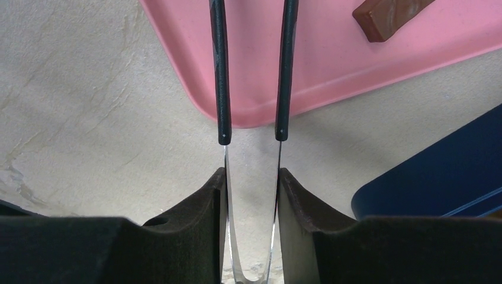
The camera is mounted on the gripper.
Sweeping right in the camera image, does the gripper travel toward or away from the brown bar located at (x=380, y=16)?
toward
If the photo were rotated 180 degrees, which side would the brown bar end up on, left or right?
left
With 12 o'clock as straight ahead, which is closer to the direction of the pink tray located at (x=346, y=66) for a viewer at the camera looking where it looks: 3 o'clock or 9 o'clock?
3 o'clock
